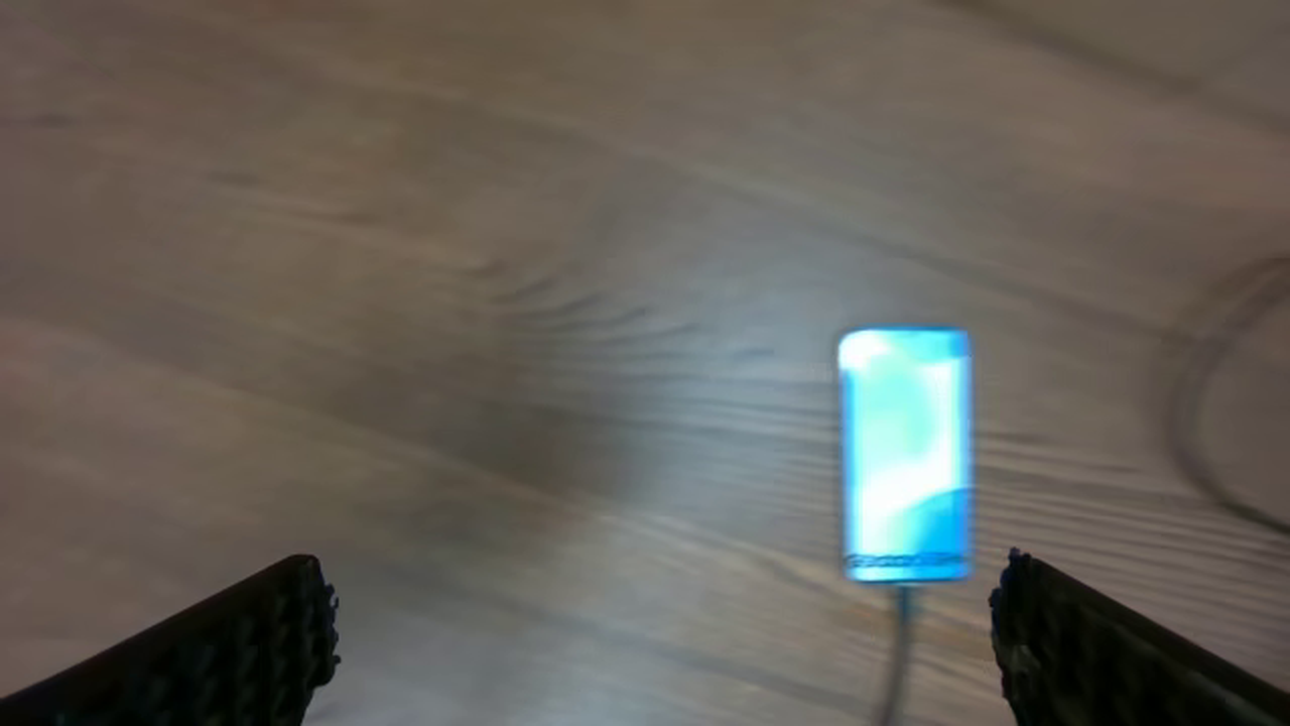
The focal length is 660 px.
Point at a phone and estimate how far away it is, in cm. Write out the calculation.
Position in the image: (908, 454)
Opposite edges: (904, 327), (908, 579)
Apparent size = sqrt((908 - 904)**2 + (579 - 327)**2) = 252 px
Actual size ~ 15.6 cm
Depth = focal length * actual size / apparent size = 660 * 15.6 / 252 = 40.9 cm
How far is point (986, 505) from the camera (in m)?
0.42
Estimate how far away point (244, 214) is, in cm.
39.0
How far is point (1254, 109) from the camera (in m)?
0.44
